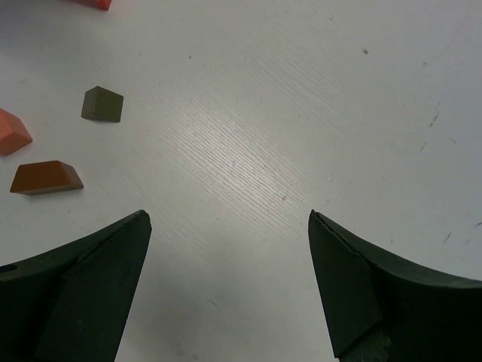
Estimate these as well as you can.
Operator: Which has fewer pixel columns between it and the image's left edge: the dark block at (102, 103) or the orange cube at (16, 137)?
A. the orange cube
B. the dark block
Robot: A. the orange cube
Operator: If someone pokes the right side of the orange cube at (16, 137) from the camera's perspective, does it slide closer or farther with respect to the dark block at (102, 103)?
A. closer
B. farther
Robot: B. farther
